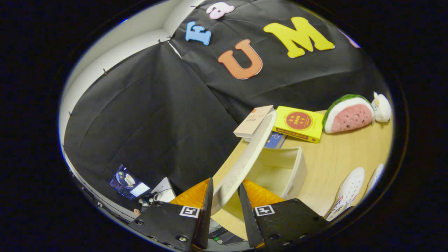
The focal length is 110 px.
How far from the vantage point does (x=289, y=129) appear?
0.438m

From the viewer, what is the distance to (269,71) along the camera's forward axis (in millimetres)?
610

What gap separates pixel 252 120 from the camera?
25.10 inches

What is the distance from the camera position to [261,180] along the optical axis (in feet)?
1.276

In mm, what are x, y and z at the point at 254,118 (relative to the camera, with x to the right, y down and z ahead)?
(160, -66, 649)

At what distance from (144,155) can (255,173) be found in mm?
839

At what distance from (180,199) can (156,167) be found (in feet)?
3.005

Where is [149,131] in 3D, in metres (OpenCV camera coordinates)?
(-0.612, 0.029, 0.736)

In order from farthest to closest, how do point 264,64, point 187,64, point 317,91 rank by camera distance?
point 187,64
point 264,64
point 317,91

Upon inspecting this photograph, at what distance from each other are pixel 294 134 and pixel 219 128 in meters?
0.703

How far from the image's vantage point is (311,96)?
1.732 ft

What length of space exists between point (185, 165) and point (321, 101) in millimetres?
1157

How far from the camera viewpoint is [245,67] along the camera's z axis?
0.697 metres

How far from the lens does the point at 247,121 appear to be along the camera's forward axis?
67.4 cm

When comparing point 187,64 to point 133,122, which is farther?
point 187,64

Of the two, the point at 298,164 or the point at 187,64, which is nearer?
the point at 298,164

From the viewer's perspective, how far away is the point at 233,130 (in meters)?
1.094

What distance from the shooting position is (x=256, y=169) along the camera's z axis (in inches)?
16.40

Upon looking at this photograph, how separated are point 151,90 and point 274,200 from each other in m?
1.030

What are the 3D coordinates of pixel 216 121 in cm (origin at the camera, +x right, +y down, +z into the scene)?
(-9.8, -7.2, 101.7)

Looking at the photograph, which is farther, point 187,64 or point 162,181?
point 187,64

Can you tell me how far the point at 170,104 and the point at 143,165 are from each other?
638mm

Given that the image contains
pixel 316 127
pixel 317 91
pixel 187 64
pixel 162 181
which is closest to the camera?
pixel 316 127
